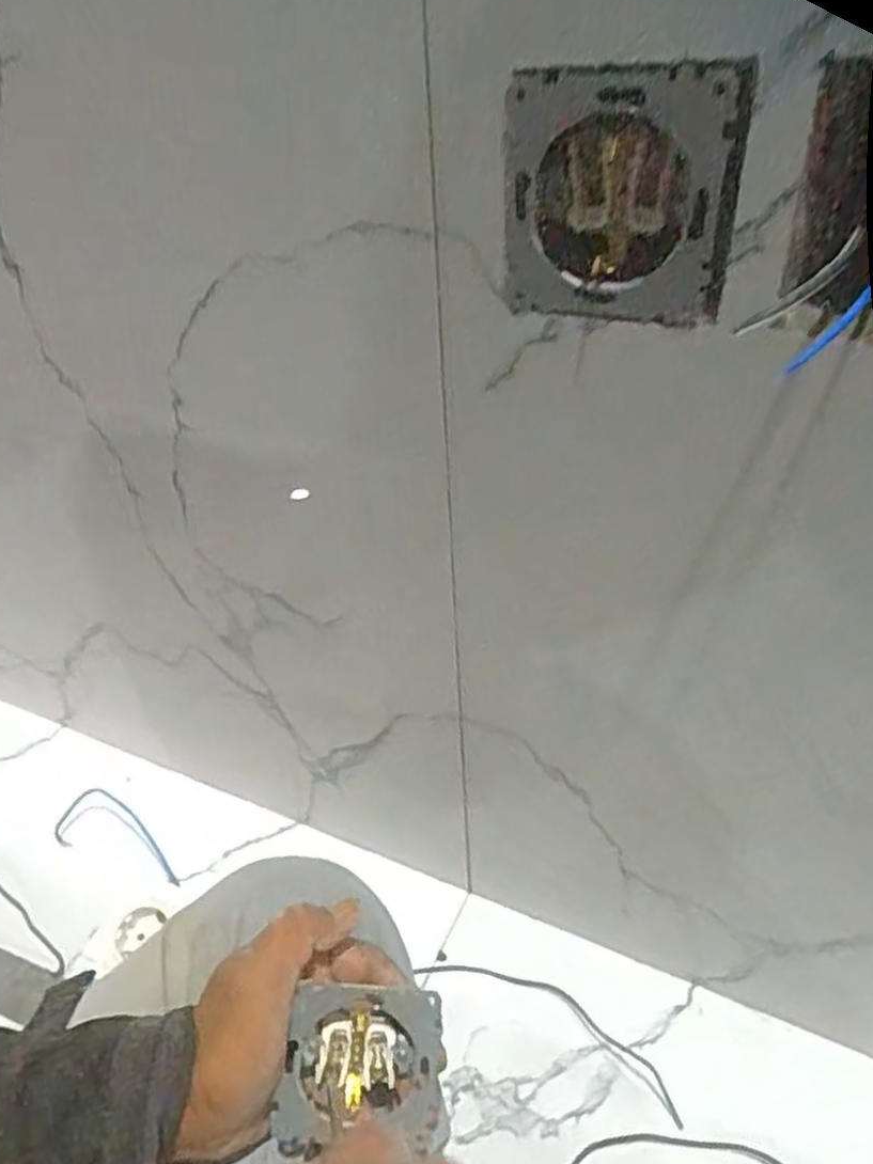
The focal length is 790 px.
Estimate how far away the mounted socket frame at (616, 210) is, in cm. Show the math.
Opposite edges: (633, 64), (634, 324)
True size ≈ 8.4 cm
Apparent size = √((634 - 633)² + (324 - 64)²) = 260 px
Distance from the camera = focal length · true size / apparent size = 790 · 8.4 / 260 = 25.5 cm
